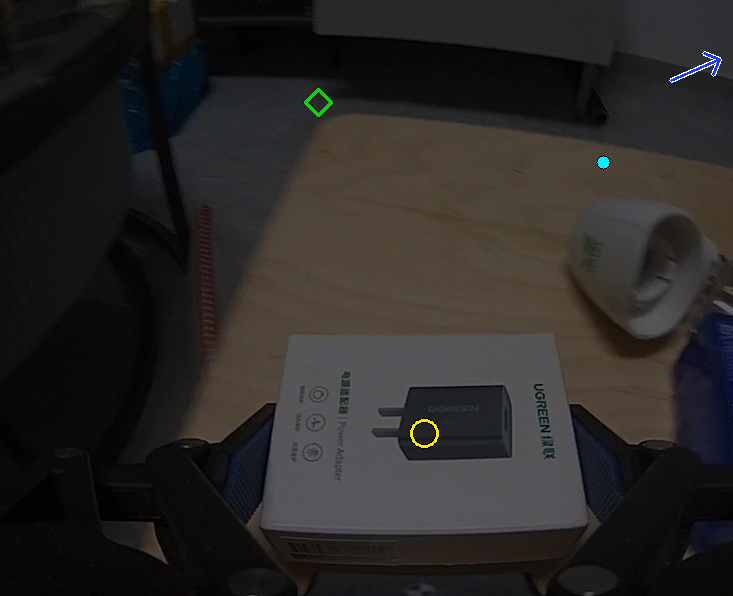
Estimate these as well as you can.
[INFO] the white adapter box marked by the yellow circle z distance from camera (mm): 126
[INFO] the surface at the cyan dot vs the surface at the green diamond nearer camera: surface at the cyan dot
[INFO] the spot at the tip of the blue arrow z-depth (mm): 1273
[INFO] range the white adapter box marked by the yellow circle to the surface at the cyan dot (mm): 263
